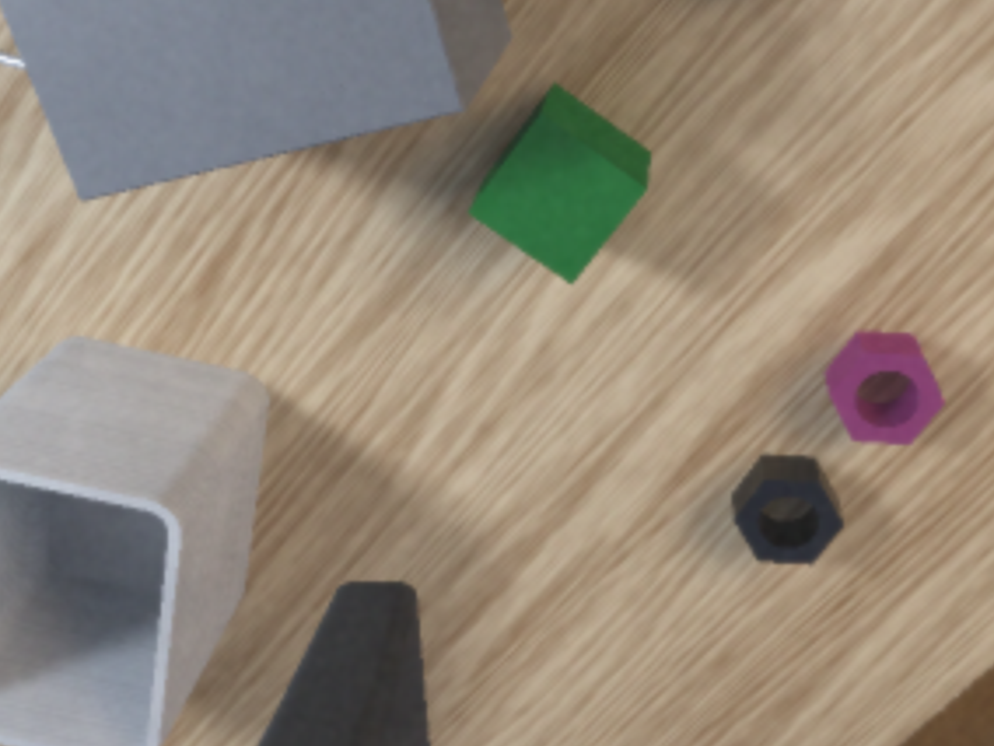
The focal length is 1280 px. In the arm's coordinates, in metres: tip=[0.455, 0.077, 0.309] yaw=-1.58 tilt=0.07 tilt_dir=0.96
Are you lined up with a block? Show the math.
Block: at (561, 183)
Where the gripper would land: (698, 78)
Gap right in the picture ≈ -0.040 m
Gap up in the picture ≈ -0.022 m
Picture right, in the arm's axes = (cos(yaw), sin(yaw)) = (cos(-1.58), sin(-1.58)) = (-0.009, -1.000)
Picture up, in the arm's axes = (-sin(yaw), cos(yaw)) = (1.000, -0.009)
Move = gap right * picture right + gap up * picture up = -0.040 * (-0.009, -1.000) + (-0.022) * (1.000, -0.009) = (-0.022, 0.040) m
Goal = tip + move = (0.455, 0.077) + (-0.022, 0.040) = (0.433, 0.117) m
Length of the move = sqrt((-0.022)^2 + 0.040^2) = 0.046 m
Lined up (within 0.02 m)? 0.046 >= 0.02, so no
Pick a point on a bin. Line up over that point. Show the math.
Bin: at (85, 572)
Where the gripper would land: (698, 78)
Gap right in the picture ≈ -0.221 m
Gap up in the picture ≈ -0.184 m
Picture right, in the arm's axes = (cos(yaw), sin(yaw)) = (cos(-1.58), sin(-1.58)) = (-0.009, -1.000)
Picture up, in the arm's axes = (-sin(yaw), cos(yaw)) = (1.000, -0.009)
Move = gap right * picture right + gap up * picture up = -0.221 * (-0.009, -1.000) + (-0.184) * (1.000, -0.009) = (-0.182, 0.223) m
Goal = tip + move = (0.455, 0.077) + (-0.182, 0.223) = (0.273, 0.300) m
Length of the move = sqrt((-0.182)^2 + 0.223^2) = 0.288 m
Lined up before the move (within 0.02 m)? 0.288 >= 0.02, so no
